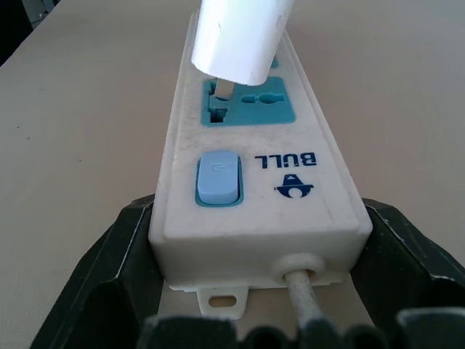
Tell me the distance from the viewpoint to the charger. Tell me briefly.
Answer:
The charger sits about 75 mm away.
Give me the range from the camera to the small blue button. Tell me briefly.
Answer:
That's 76 mm.
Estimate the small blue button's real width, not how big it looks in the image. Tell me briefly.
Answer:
I'd say 11 mm.
